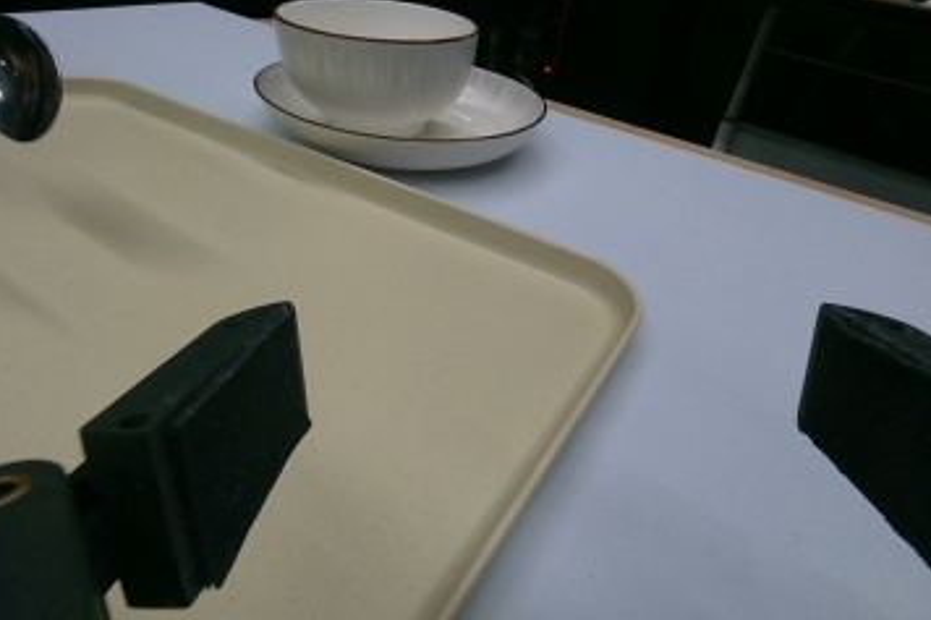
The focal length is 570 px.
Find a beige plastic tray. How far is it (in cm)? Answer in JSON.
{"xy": [158, 221], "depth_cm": 24.7}
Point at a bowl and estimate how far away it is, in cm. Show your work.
Position in the image: (377, 53)
Edges: (282, 57), (467, 75)
Size in pixels = sqrt((467 - 282)^2 + (75 - 57)^2) = 186 px
True size ≈ 9.9 cm
Distance from the camera = focal length * true size / size in pixels = 570 * 9.9 / 186 = 30.3 cm
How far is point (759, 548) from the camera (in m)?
0.16
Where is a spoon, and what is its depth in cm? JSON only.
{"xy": [3, 64], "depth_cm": 18.6}
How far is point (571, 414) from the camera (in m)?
0.17
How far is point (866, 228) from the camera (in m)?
0.35
